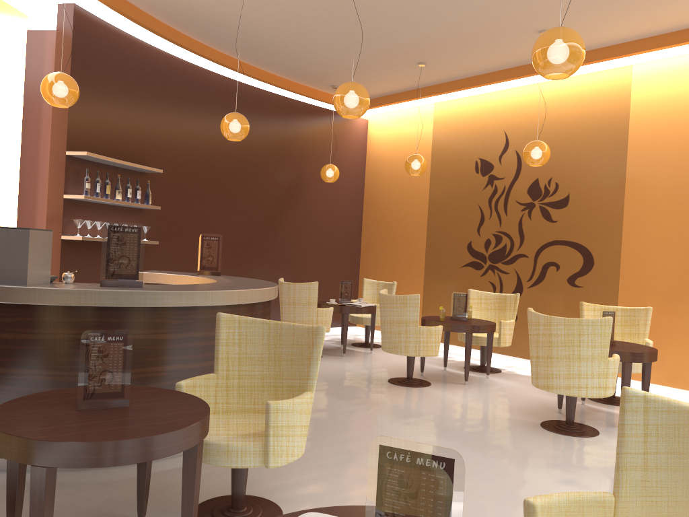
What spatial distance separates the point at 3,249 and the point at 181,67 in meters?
4.87

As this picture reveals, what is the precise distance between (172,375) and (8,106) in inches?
167

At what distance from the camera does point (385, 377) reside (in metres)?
6.87

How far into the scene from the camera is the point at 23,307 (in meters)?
3.48

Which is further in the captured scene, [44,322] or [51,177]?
[51,177]

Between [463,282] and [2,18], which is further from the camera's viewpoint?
[463,282]

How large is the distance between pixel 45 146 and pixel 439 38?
15.7ft

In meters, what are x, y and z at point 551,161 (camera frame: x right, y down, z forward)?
(2.76, -1.30, 7.97)

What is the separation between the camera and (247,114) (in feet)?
28.9

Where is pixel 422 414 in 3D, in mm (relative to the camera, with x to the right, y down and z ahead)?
(702, 1395, 5343)

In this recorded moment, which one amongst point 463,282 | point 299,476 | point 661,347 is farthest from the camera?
point 463,282

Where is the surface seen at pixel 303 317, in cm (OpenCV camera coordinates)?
(-52, 75, 759)

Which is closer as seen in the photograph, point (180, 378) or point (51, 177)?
point (180, 378)

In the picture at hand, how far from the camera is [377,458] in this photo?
50.5 inches

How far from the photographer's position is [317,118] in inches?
389

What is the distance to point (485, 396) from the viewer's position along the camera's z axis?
6209 mm

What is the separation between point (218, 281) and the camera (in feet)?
16.4

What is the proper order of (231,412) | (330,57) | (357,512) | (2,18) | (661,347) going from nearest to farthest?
(357,512) → (231,412) → (2,18) → (661,347) → (330,57)

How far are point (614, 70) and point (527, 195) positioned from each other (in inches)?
73.6

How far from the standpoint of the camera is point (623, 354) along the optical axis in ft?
17.2

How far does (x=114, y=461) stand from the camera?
2149 mm

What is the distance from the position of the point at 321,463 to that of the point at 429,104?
699 centimetres

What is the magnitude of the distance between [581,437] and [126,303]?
12.2 feet
